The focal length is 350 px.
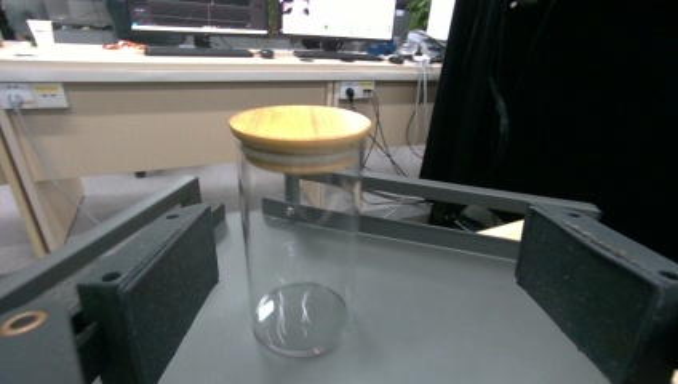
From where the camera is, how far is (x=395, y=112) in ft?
5.50

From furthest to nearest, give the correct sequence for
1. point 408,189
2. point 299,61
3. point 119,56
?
point 299,61
point 119,56
point 408,189

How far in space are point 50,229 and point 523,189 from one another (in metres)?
1.84

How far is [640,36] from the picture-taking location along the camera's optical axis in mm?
941

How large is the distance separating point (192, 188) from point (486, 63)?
1.30m

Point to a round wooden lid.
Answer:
(299,132)

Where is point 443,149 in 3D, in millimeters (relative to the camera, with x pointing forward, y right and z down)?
(1485, 449, -183)

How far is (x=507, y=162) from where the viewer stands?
1.38m

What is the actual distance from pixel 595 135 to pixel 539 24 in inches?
16.18

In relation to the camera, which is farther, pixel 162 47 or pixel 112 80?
pixel 162 47

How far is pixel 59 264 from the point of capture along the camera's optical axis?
17.8 centimetres

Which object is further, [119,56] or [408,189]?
[119,56]

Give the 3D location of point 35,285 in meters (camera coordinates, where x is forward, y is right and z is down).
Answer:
(0.167, -0.147, 0.045)

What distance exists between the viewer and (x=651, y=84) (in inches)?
36.70

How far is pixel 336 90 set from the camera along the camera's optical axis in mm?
1508

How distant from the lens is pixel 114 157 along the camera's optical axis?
4.249ft

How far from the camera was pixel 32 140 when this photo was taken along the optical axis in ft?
3.84

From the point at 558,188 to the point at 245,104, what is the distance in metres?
1.22

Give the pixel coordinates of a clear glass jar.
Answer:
(299, 240)
